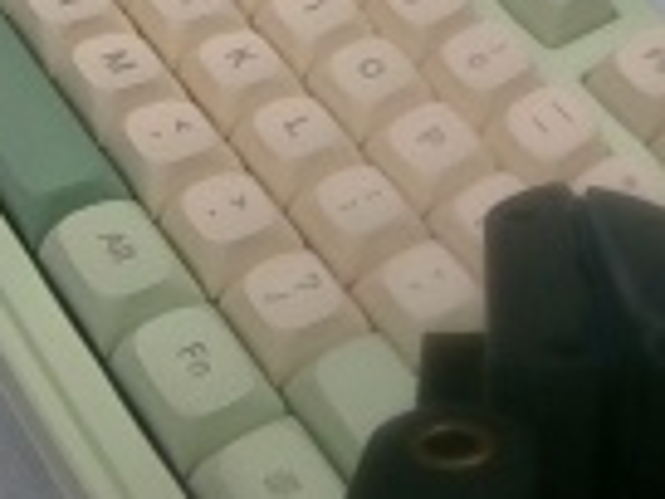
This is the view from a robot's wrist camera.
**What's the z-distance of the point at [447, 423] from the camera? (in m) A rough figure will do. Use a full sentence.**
Looking through the camera, the point at [447, 423] is about 0.08m away.

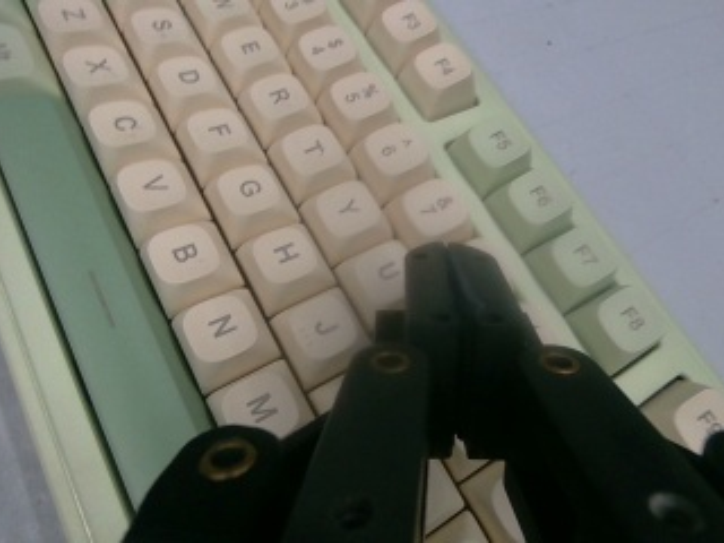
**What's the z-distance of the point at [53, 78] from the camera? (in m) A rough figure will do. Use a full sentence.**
Looking through the camera, the point at [53, 78] is about 0.13m away.

